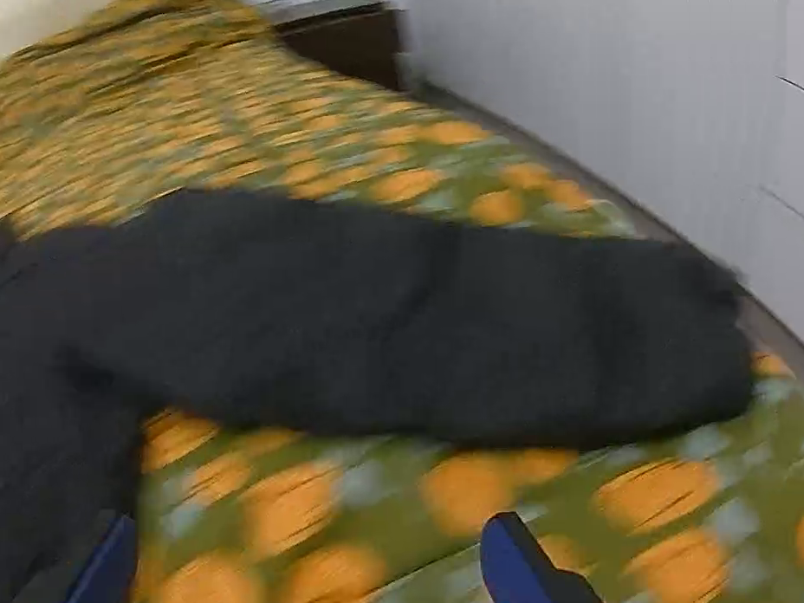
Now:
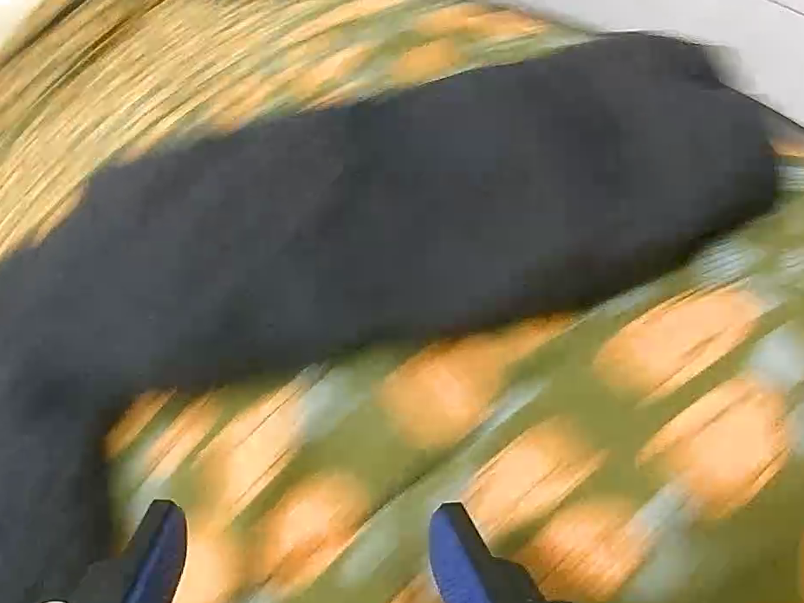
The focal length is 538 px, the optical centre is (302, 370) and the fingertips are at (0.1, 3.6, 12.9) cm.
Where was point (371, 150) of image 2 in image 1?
[443, 267]
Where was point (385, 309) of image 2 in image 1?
[426, 406]
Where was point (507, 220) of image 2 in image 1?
[539, 372]
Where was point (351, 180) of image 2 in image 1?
[421, 288]
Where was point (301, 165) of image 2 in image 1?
[381, 260]
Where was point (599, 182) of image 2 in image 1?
[617, 358]
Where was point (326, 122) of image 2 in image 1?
[409, 229]
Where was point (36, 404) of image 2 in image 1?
[65, 384]
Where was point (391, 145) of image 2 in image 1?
[459, 268]
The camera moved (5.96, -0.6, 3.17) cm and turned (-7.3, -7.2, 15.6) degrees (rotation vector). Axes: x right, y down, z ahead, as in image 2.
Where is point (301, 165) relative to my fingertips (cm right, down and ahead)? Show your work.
In image 1: (381, 260)
Lens distortion: small
Without the rotation = (381, 260) rotated by (7.3, 7.2, -15.6) degrees = (411, 155)
Shift in x = 411 - 301 = 110 px
Pixels from centre = 411 - 302 = 109 px
Depth = (focal length × move right - pixels from centre × move ahead) / shift = (538 × 5.96 - 109 × 3.17) / 110 = (3206.48 - 345.53) / 110 = 2860.95 / 110 = 26.0 cm
Right of the camera ≈ -0.1 cm
Down from the camera ≈ -10.4 cm
Offset = (right, down, depth) - fingertips = (-0.1, -10.4, 26.0) - (0.1, 3.6, 12.9) = (-0.2, -14.0, 13.1) cm
Is that point where the fingertips would close? no
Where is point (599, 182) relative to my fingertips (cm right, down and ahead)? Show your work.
In image 1: (617, 358)
Lens distortion: too large to triangulate
Depth ≈ 17.0 cm
Right of the camera ≈ 11.1 cm
Down from the camera ≈ -7.0 cm
Offset = (right, down, depth) - fingertips = (11.1, -7.0, 17.0) - (0.1, 3.6, 12.9) = (11.0, -10.6, 4.1) cm
Is that point where the fingertips would close? no
